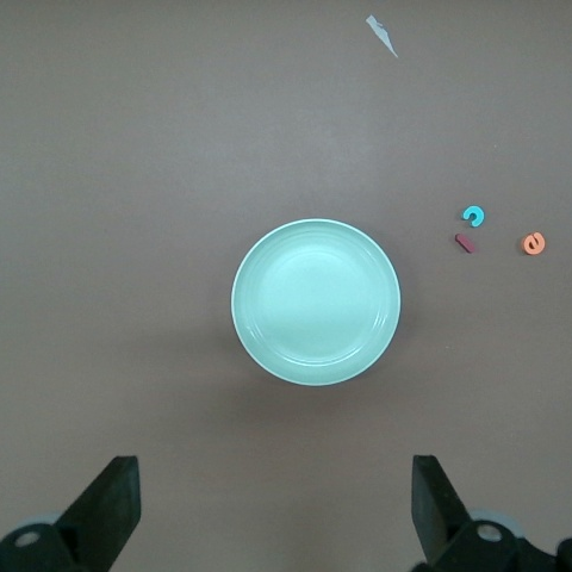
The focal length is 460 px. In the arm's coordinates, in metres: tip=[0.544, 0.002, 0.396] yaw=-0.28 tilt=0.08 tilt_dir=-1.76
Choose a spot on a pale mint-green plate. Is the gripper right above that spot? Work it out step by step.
Pale mint-green plate: at (317, 292)
Going straight down, the gripper lands at: (295, 287)
Offset right in the picture ≈ 0.027 m
Offset up in the picture ≈ -0.006 m
Picture right, in the arm's axes = (cos(yaw), sin(yaw)) = (cos(-0.28), sin(-0.28)) = (0.961, -0.276)
Picture up, in the arm's axes = (-sin(yaw), cos(yaw)) = (0.276, 0.961)
Move = offset right × picture right + offset up × picture up = 0.027 × (0.961, -0.276) + (-0.006) × (0.276, 0.961) = (0.024, -0.013) m
Goal = tip + move = (0.544, 0.002) + (0.024, -0.013) = (0.568, -0.011) m
Length of the move = √(0.024² + (-0.013)²) = 0.027 m
Lined up (within 0.02 m)? 0.027 ≥ 0.02, so no
